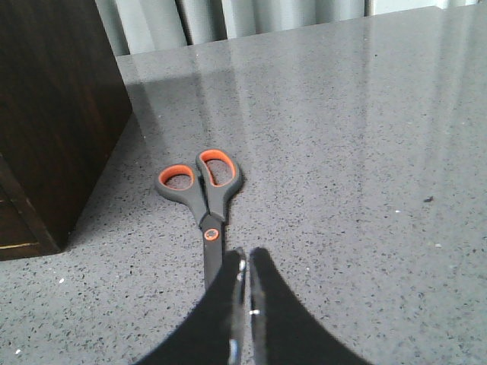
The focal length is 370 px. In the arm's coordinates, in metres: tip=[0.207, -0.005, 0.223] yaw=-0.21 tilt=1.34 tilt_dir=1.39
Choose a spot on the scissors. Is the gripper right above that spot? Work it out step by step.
Scissors: pixel (207, 197)
Where the gripper would land: below the picture
Gap right in the picture ≈ -0.048 m
Gap up in the picture ≈ 0.175 m
Picture right, in the arm's axes = (cos(yaw), sin(yaw)) = (cos(-0.21), sin(-0.21)) = (0.978, -0.208)
Picture up, in the arm's axes = (-sin(yaw), cos(yaw)) = (0.208, 0.978)
Move = gap right · picture right + gap up · picture up = -0.048 · (0.978, -0.208) + 0.175 · (0.208, 0.978) = (-0.011, 0.181) m
New position = tip + move = (0.207, -0.005) + (-0.011, 0.181) = (0.196, 0.176) m
Length of the move = √((-0.011)² + 0.181²) = 0.181 m
Lined up (within 0.02 m)? 0.181 ≥ 0.02, so no
